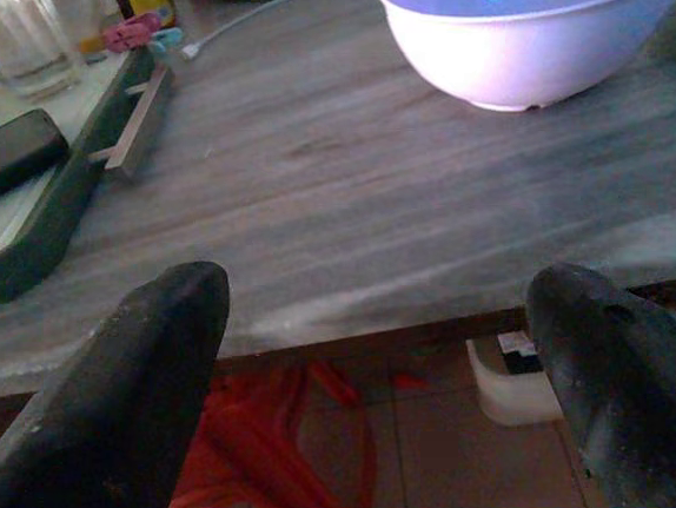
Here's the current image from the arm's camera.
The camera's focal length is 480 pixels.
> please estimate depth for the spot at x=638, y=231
169 mm.
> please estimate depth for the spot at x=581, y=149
204 mm.
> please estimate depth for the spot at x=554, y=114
222 mm.
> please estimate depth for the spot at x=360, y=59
310 mm.
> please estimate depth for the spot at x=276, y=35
376 mm.
